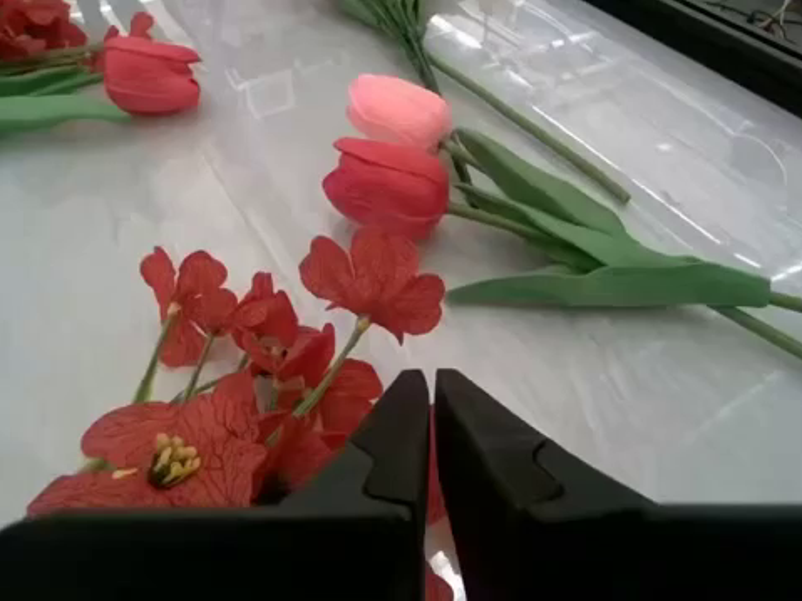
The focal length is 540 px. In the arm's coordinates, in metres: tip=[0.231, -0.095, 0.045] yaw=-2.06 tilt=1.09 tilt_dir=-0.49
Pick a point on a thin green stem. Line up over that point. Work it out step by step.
Thin green stem: at (154, 360)
Going straight down, the gripper lands at: (418, 494)
Error right in the picture ~ -0.078 m
Error up in the picture ~ 0.036 m
Picture right, in the arm's axes = (cos(yaw), sin(yaw)) = (cos(-2.06), sin(-2.06)) = (-0.470, -0.883)
Picture up, in the arm's axes = (-sin(yaw), cos(yaw)) = (0.883, -0.470)
Move = error right * picture right + error up * picture up = -0.078 * (-0.470, -0.883) + 0.036 * (0.883, -0.470) = (0.068, 0.052) m
New position = tip + move = (0.231, -0.095) + (0.068, 0.052) = (0.299, -0.043) m
Length of the move = sqrt(0.068**2 + 0.052**2) = 0.086 m
Already lined up (within 0.02 m)? 0.086 >= 0.02, so no
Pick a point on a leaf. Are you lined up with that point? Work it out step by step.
Leaf: at (709, 283)
Going straight down, the gripper lands at: (418, 494)
Error right in the picture ~ 0.099 m
Error up in the picture ~ 0.067 m
Picture right, in the arm's axes = (cos(yaw), sin(yaw)) = (cos(-2.06), sin(-2.06)) = (-0.470, -0.883)
Picture up, in the arm's axes = (-sin(yaw), cos(yaw)) = (0.883, -0.470)
Move = error right * picture right + error up * picture up = 0.099 * (-0.470, -0.883) + 0.067 * (0.883, -0.470) = (0.013, -0.119) m
New position = tip + move = (0.231, -0.095) + (0.013, -0.119) = (0.244, -0.214) m
Length of the move = sqrt(0.013**2 + (-0.119)**2) = 0.120 m
Lined up (within 0.02 m)? 0.120 >= 0.02, so no
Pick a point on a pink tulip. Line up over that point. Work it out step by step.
Pink tulip: at (399, 114)
Going straight down, the gripper lands at: (418, 494)
Error right in the picture ~ -0.003 m
Error up in the picture ~ 0.155 m
Picture right, in the arm's axes = (cos(yaw), sin(yaw)) = (cos(-2.06), sin(-2.06)) = (-0.470, -0.883)
Picture up, in the arm's axes = (-sin(yaw), cos(yaw)) = (0.883, -0.470)
Move = error right * picture right + error up * picture up = -0.003 * (-0.470, -0.883) + 0.155 * (0.883, -0.470) = (0.138, -0.070) m
New position = tip + move = (0.231, -0.095) + (0.138, -0.070) = (0.369, -0.165) m
Length of the move = sqrt(0.138**2 + (-0.070)**2) = 0.155 m
Already lined up (within 0.02 m)? 0.155 >= 0.02, so no
